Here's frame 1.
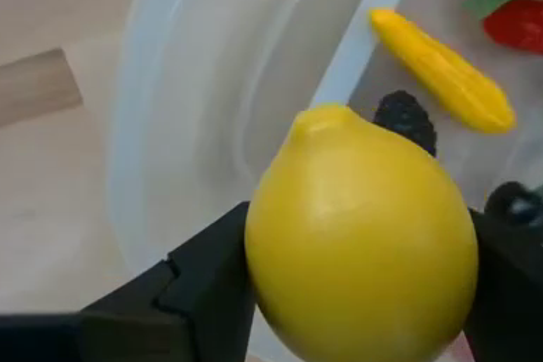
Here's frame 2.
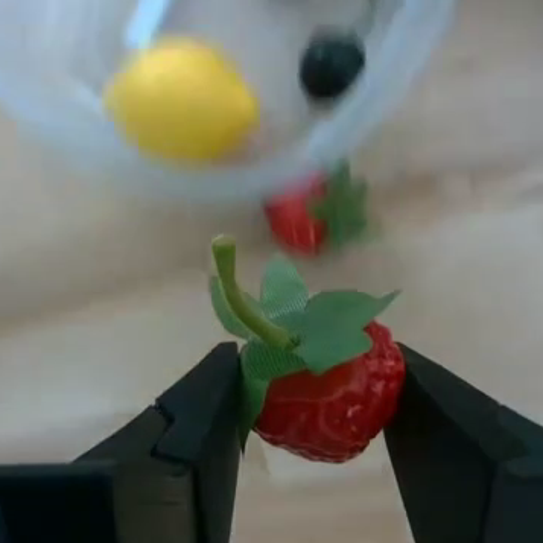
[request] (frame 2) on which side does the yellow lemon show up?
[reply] left
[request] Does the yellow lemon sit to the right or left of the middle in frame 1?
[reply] right
